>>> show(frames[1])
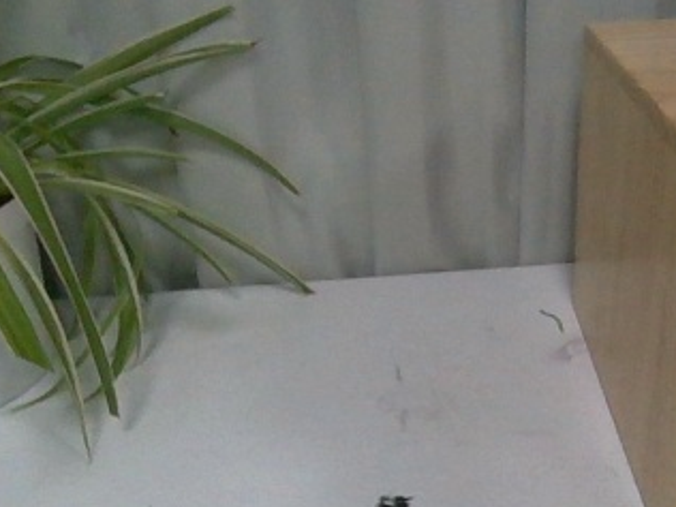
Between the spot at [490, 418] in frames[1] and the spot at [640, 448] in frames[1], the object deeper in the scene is the spot at [490, 418] in frames[1].
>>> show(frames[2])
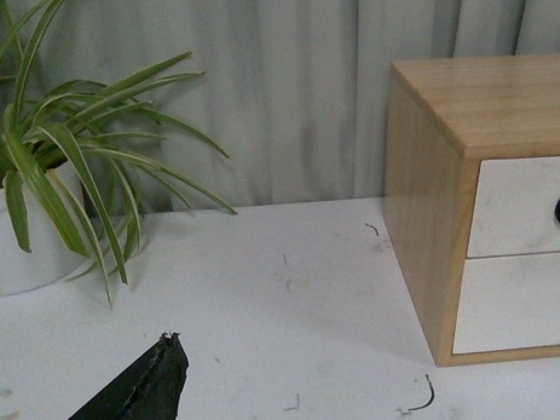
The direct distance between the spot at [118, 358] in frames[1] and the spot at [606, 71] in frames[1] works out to 35.9 cm.
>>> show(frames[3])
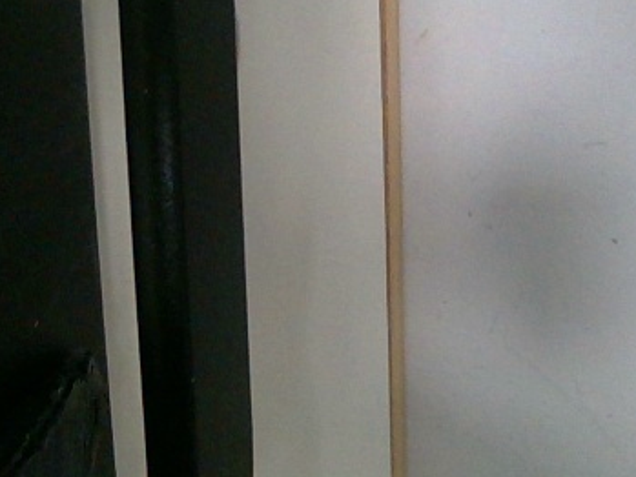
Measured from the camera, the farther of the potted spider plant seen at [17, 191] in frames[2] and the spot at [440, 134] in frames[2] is the potted spider plant seen at [17, 191] in frames[2].
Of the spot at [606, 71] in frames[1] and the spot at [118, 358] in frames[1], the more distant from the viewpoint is the spot at [118, 358] in frames[1].
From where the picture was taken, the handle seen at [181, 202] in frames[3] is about 8.2 cm away.
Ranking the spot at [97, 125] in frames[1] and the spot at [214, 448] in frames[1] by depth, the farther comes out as the spot at [97, 125] in frames[1].
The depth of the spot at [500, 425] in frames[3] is 23.7 cm.
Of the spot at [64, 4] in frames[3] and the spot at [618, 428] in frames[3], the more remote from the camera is the spot at [618, 428] in frames[3].
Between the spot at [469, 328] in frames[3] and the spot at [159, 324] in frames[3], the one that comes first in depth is the spot at [159, 324] in frames[3].
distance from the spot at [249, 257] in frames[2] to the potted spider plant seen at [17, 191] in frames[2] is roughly 24.8 cm
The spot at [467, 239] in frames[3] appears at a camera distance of 23.0 cm.
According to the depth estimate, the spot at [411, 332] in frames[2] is 44.7 cm from the camera.
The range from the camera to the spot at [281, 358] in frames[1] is 59.3 cm.
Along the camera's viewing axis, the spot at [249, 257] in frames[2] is 57.7 cm out.
